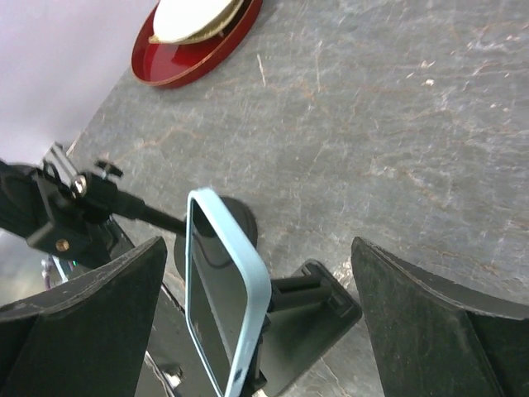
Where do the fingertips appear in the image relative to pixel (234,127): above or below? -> The fingertips appear below pixel (234,127) in the image.
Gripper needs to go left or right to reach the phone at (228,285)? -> Easy: left.
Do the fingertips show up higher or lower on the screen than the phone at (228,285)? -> The fingertips are higher in the picture.
